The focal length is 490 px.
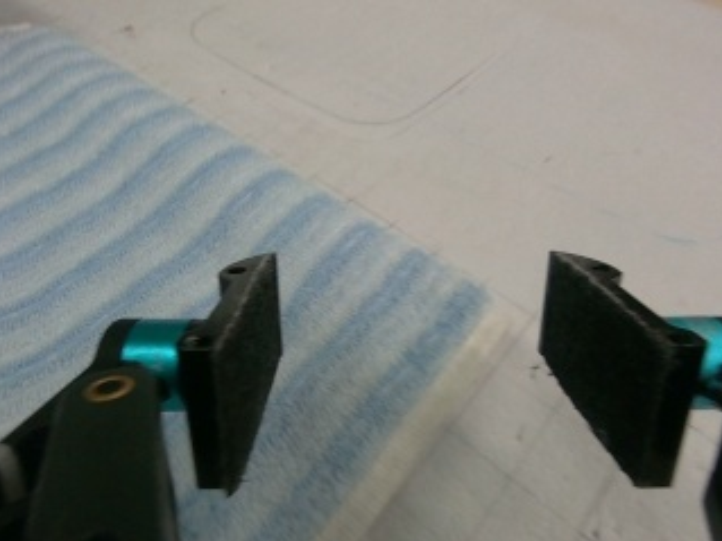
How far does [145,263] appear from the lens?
0.165m

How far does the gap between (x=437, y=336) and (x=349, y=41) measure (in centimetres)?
17.7

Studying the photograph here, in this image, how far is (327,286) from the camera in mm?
161

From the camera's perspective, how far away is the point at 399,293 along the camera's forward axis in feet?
0.522

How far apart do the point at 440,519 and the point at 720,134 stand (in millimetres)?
206

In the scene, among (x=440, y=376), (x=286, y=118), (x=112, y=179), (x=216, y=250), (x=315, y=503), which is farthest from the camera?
(x=286, y=118)

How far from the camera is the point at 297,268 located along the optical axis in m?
0.164

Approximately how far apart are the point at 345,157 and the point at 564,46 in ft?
0.478

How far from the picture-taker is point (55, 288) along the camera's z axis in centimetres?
15.8

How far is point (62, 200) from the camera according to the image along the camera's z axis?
0.598ft

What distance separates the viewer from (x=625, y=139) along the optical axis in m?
0.210

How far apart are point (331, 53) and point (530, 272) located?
0.156 m

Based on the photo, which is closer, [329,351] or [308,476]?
[308,476]

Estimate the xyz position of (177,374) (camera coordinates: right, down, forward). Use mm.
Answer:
(-27, 15, 72)

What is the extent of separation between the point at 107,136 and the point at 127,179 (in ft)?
0.100

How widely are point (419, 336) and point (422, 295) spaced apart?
15 millimetres

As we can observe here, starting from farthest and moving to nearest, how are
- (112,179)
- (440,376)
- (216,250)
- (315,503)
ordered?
1. (112,179)
2. (216,250)
3. (440,376)
4. (315,503)

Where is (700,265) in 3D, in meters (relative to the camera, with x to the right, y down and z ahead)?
(0.117, -0.002, 0.169)

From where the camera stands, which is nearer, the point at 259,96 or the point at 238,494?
the point at 238,494

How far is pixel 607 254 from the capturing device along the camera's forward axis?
0.563ft

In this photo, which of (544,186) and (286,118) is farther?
(286,118)

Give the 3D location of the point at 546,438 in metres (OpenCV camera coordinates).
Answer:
(0.050, 0.045, 0.132)

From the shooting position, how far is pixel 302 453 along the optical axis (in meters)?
0.129
